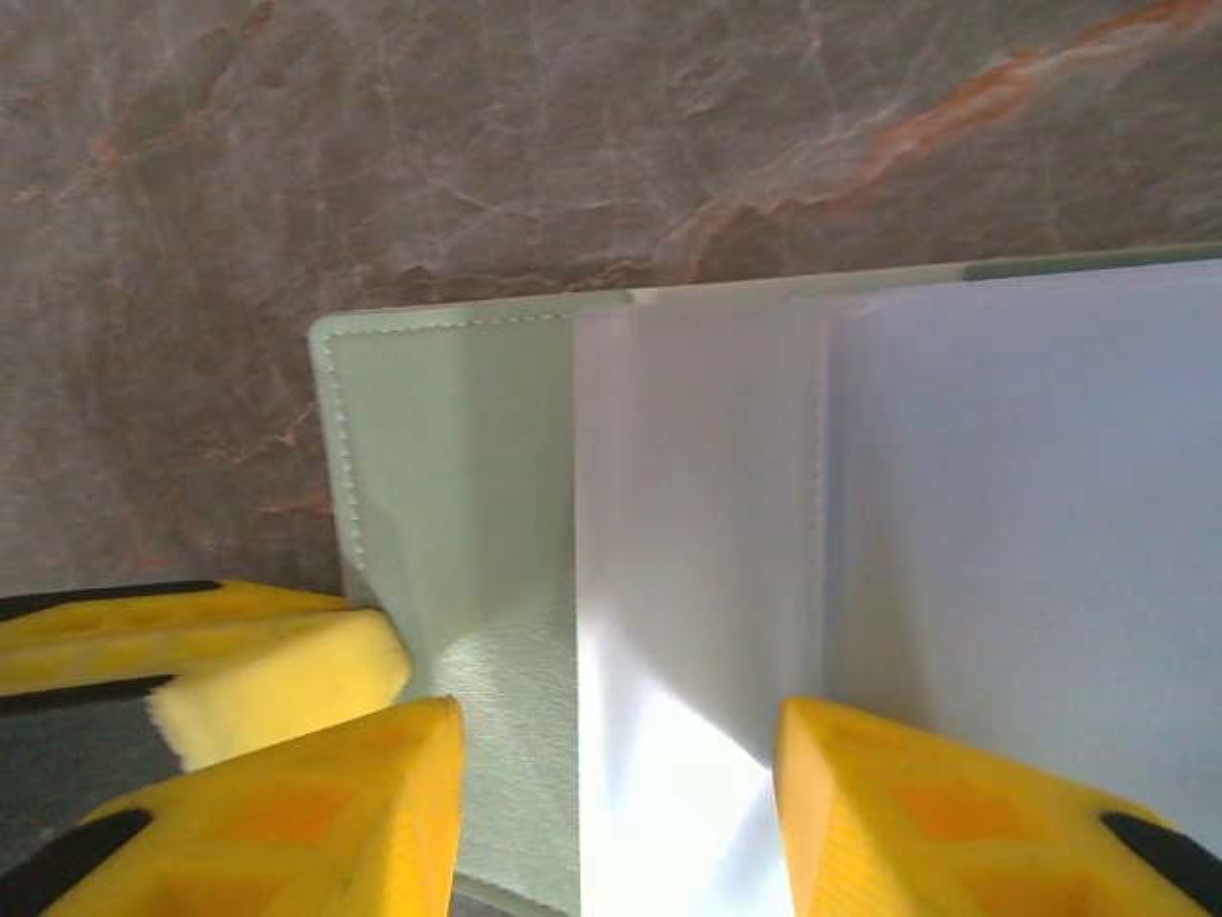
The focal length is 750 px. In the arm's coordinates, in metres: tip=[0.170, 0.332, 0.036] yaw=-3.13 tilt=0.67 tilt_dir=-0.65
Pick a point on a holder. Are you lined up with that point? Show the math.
Holder: pixel (459, 478)
Spot straight below the gripper: (684, 689)
Offset right in the picture ≈ -0.041 m
Offset up in the picture ≈ 0.028 m
Picture right, in the arm's axes = (cos(yaw), sin(yaw)) = (cos(-3.13), sin(-3.13)) = (-1.000, -0.012)
Picture up, in the arm's axes = (-sin(yaw), cos(yaw)) = (0.012, -1.000)
Move = offset right · picture right + offset up · picture up = -0.041 · (-1.000, -0.012) + 0.028 · (0.012, -1.000) = (0.041, -0.028) m
New position = tip + move = (0.170, 0.332) + (0.041, -0.028) = (0.211, 0.304) m
Distance to move = √(0.041² + (-0.028)²) = 0.050 m
Lined up (within 0.02 m)? 0.050 ≥ 0.02, so no
